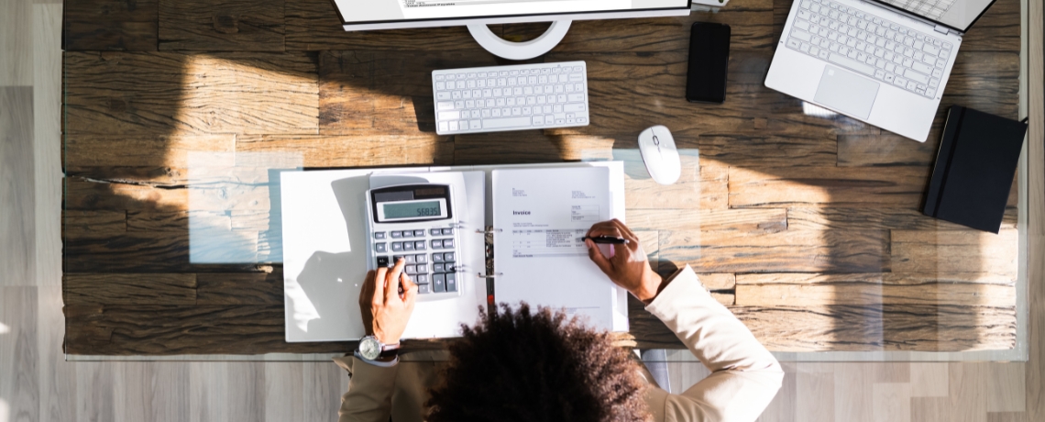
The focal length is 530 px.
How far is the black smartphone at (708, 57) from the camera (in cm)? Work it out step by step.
Edge pixels: (711, 22), (704, 103)
Actual size across the line of sight ≈ 17.0 cm
Size in the image = √((711 − 704)² + (103 − 22)²) = 81 px
Depth = focal length × actual size ÷ size in the image = 530 × 17.0 ÷ 81 = 111.2 cm
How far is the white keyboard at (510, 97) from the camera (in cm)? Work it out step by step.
Edge pixels: (433, 102), (588, 93)
Actual size across the line of sight ≈ 32.3 cm
Size in the image = √((588 − 433)² + (102 − 93)²) = 155 px
Depth = focal length × actual size ÷ size in the image = 530 × 32.3 ÷ 155 = 110.4 cm
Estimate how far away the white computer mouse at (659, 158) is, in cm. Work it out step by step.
Edge pixels: (650, 126), (671, 184)
Actual size across the line of sight ≈ 13.0 cm
Size in the image = √((671 − 650)² + (184 − 126)²) = 62 px
Depth = focal length × actual size ÷ size in the image = 530 × 13.0 ÷ 62 = 111.1 cm
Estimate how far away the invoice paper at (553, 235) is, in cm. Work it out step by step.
Edge pixels: (598, 165), (598, 329)
Actual size across the line of sight ≈ 33.8 cm
Size in the image = 329 − 165 = 164 px
Depth = focal length × actual size ÷ size in the image = 530 × 33.8 ÷ 164 = 109.2 cm
